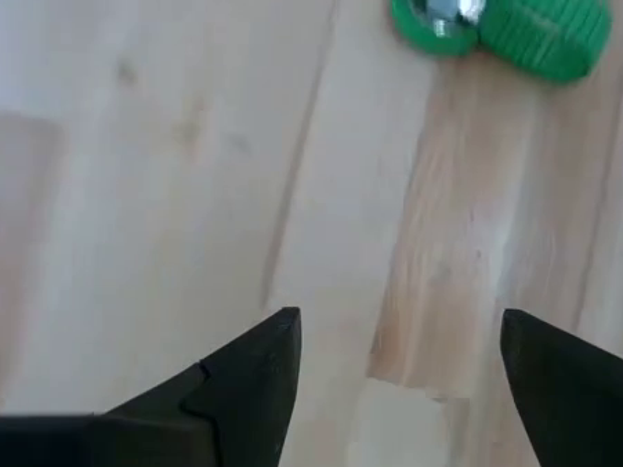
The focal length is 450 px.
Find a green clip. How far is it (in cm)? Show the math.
Pixel: (547, 35)
Endpoints: (409, 41), (605, 41)
Apparent size = 605 - 409 = 196 px
True size ≈ 7.0 cm
Depth = focal length × true size / apparent size = 450 × 7.0 / 196 = 16.1 cm
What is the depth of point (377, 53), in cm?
18.2
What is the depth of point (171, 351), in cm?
17.7
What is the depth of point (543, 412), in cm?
8.6
